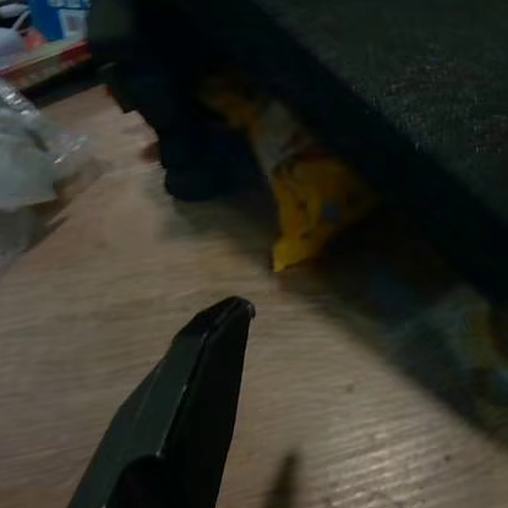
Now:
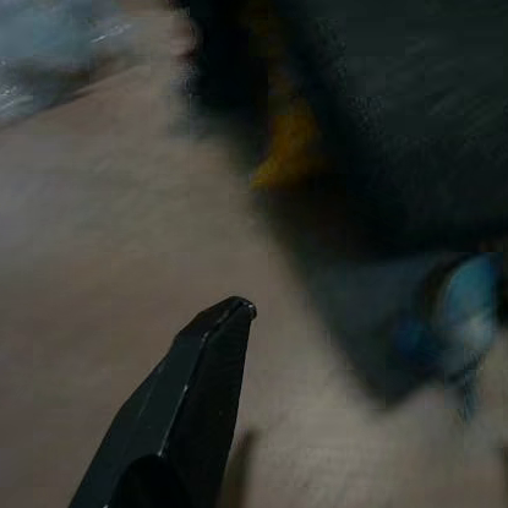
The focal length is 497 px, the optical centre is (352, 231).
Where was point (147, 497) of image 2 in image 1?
on the gripper
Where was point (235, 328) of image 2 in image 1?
on the gripper
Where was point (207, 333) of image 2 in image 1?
on the gripper
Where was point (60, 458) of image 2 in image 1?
out of view
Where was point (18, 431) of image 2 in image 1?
out of view
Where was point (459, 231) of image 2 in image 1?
moved
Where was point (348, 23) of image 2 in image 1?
moved
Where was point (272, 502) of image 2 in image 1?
out of view
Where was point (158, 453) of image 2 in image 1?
on the gripper
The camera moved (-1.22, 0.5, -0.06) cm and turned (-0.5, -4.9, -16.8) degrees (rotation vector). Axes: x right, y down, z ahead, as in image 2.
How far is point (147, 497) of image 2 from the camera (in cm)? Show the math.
In image 1: it moves with the camera, so can't triangulate
Estimated depth ≈ 6.4 cm
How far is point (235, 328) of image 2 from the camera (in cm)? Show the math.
In image 1: it moves with the camera, so can't triangulate
Estimated depth ≈ 9.5 cm
